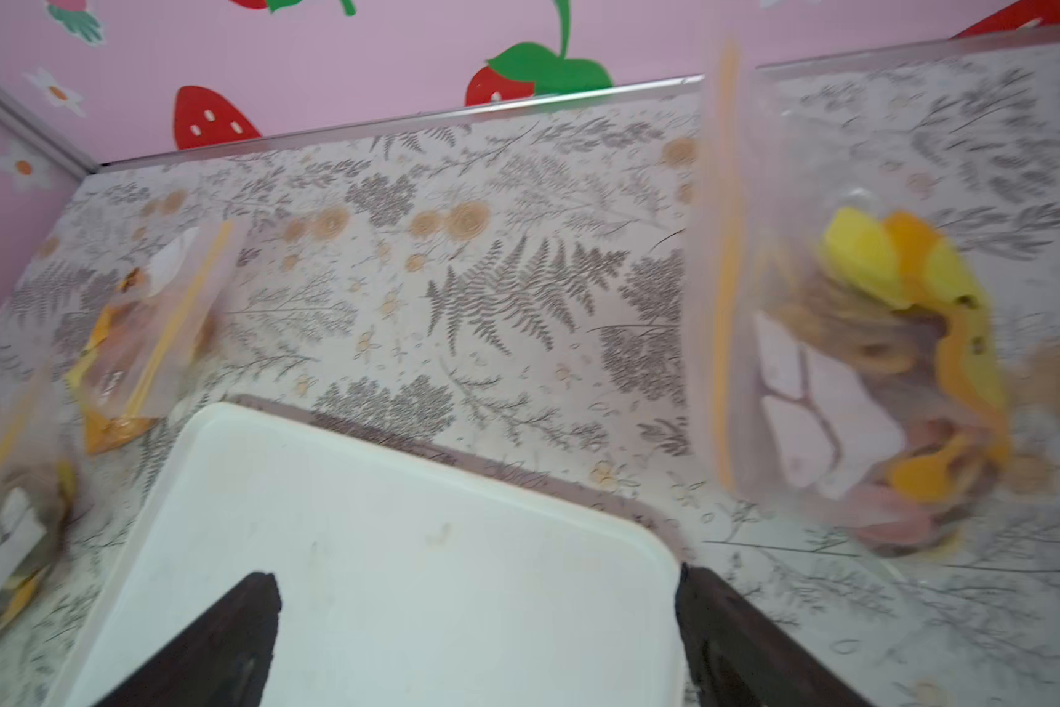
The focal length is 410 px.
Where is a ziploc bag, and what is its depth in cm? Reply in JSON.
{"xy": [157, 321], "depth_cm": 30.6}
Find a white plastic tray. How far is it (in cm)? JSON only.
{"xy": [477, 614], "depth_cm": 23.7}
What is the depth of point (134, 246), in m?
0.505
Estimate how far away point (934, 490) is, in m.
0.148
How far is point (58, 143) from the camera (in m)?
0.612
